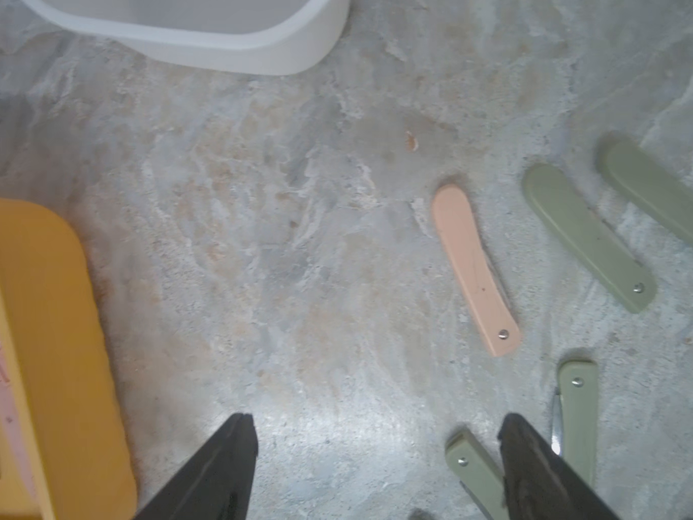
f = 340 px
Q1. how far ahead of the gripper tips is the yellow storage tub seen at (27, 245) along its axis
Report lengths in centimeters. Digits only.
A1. 9.8

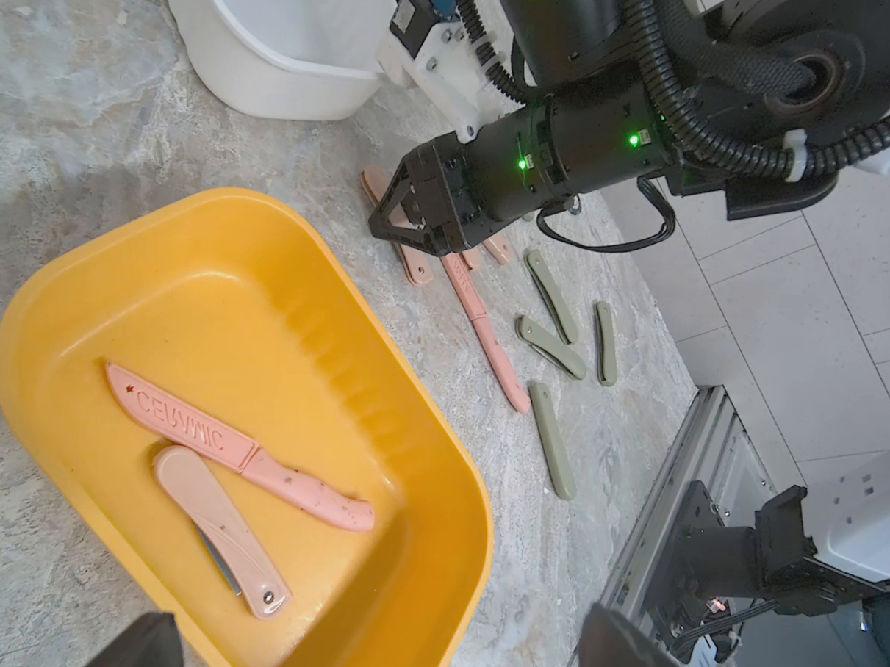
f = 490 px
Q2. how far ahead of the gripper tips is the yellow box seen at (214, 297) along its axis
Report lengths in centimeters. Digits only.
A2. 20.5

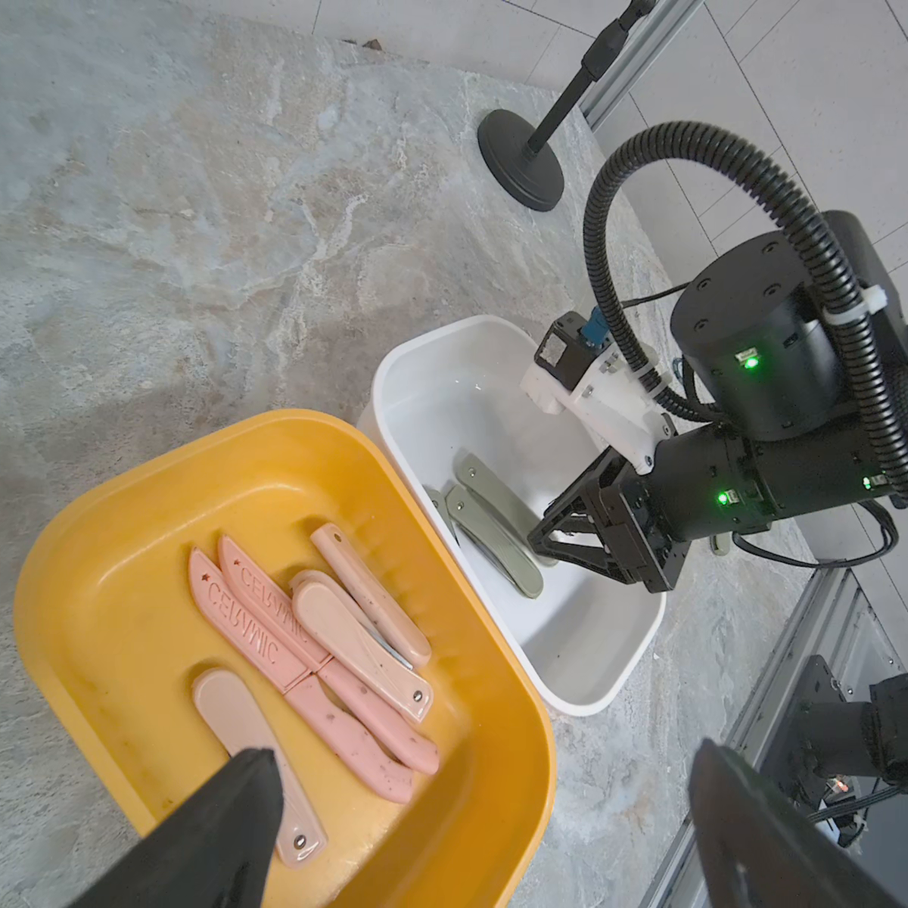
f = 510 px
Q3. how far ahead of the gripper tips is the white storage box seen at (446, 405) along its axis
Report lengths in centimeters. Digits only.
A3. 30.5

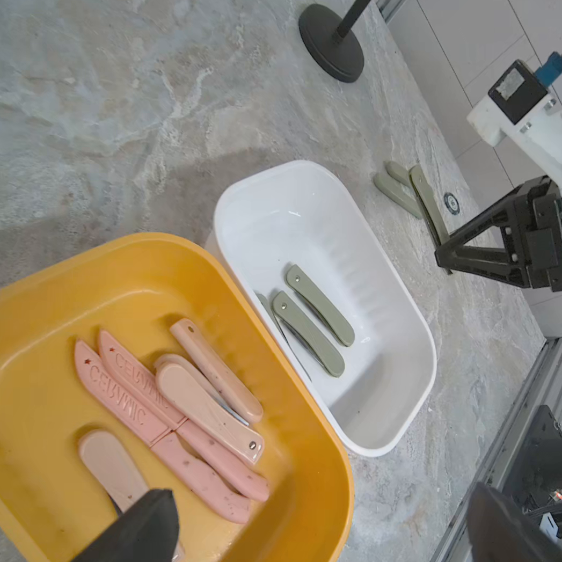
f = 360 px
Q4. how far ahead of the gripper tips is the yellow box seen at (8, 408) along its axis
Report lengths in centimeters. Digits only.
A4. 9.8

